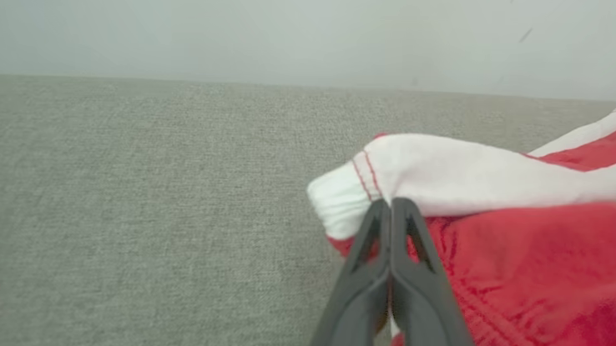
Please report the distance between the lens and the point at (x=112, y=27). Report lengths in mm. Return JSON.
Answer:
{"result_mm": 395}
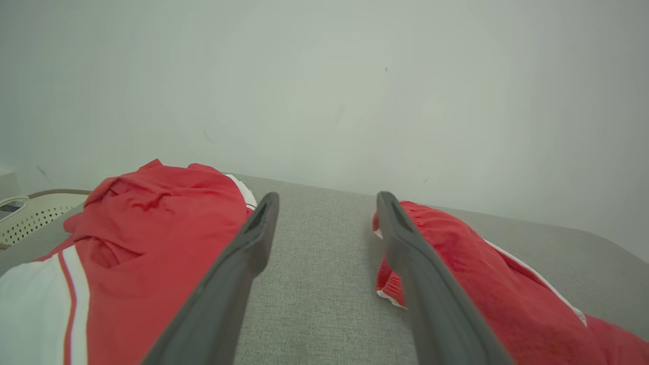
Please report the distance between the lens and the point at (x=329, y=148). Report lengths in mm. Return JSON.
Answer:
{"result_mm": 614}
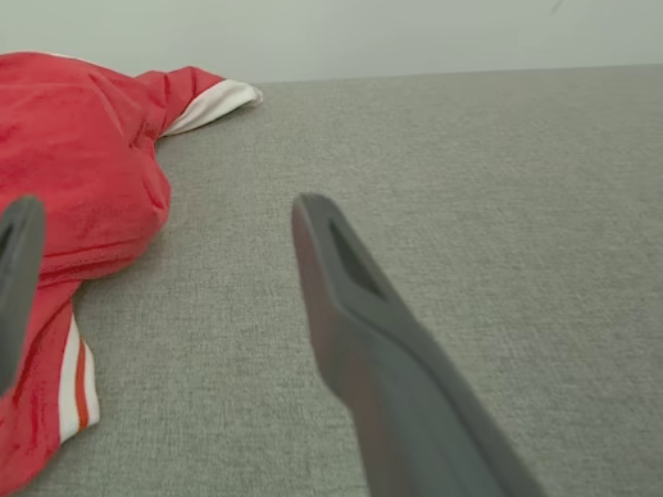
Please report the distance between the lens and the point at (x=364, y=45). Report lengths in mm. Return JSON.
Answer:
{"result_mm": 626}
